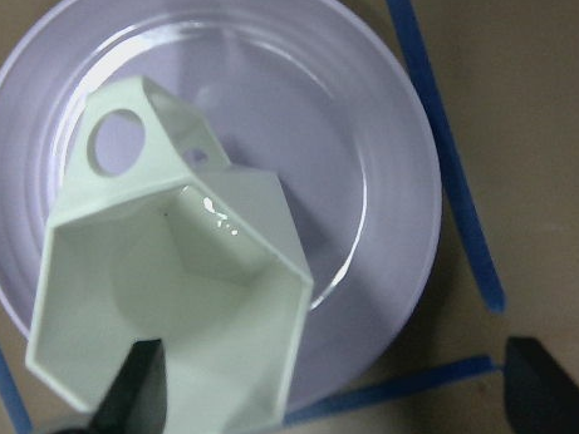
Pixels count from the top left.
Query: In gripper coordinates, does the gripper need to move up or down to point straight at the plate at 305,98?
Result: up
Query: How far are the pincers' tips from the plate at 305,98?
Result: 12.1 cm
